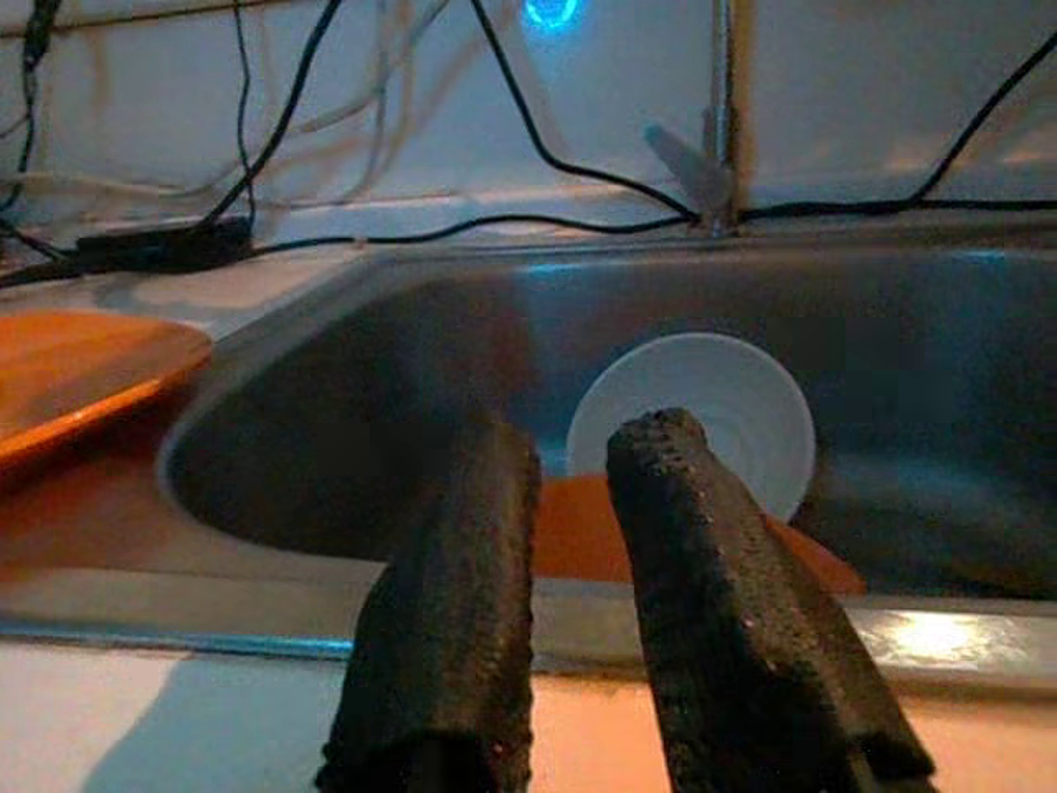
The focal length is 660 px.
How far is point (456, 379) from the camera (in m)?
0.497
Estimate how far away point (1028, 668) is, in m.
0.119
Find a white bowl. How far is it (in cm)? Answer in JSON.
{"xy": [750, 405], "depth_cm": 44.4}
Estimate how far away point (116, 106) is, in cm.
58.8
